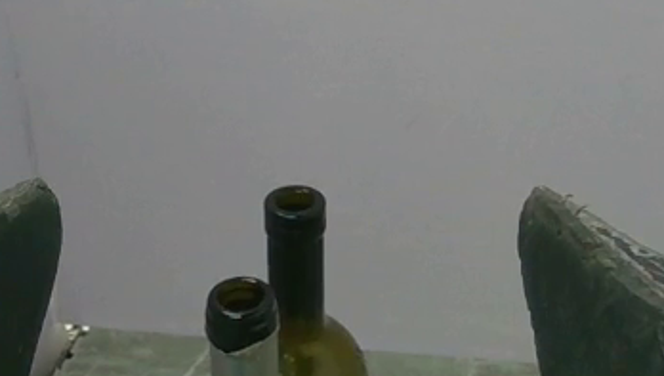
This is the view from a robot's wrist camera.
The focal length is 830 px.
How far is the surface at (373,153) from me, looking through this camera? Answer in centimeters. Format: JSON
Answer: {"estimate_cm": 65.5}
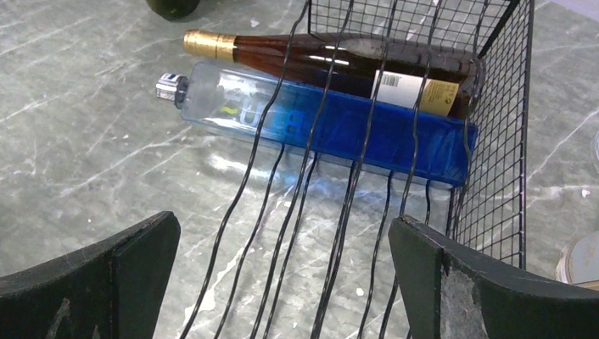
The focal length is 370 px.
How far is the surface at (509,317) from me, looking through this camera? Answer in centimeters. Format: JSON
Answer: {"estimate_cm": 6.6}
